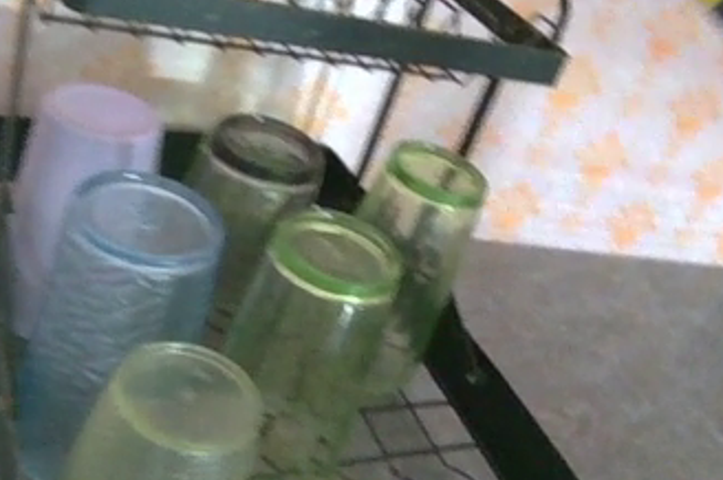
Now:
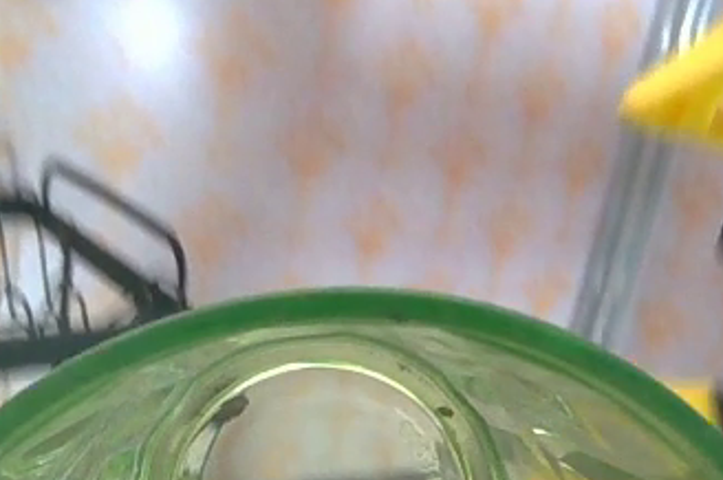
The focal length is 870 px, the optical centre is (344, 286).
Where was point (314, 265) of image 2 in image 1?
[609, 49]
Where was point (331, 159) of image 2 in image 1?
out of view
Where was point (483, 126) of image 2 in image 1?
out of view
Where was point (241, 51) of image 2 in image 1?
out of view
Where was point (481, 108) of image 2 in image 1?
out of view
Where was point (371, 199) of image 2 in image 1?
out of view
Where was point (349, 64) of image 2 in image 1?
out of view
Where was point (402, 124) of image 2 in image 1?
out of view
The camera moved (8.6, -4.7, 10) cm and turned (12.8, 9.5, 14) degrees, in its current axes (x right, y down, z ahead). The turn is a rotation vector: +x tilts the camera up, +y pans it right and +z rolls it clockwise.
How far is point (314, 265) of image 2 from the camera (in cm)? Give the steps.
In image 1: (609, 49)
Lens distortion: small
Without the rotation = (609, 49) rotated by (-12.8, -9.5, -14) degrees = (414, 216)
Shift in x = 414 − 314 = 100 px
Pixels from centre = 414 − 344 = 70 px
Depth = (focal length × move right − pixels from centre × move ahead) / shift = (870 × 8.6 − 70 × 10) / 100 = (7482 − 700) / 100 = 6782 / 100 = 67.8 cm
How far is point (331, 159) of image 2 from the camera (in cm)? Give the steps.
In image 1: out of view, so can't triangulate
Depth ≈ 64.3 cm
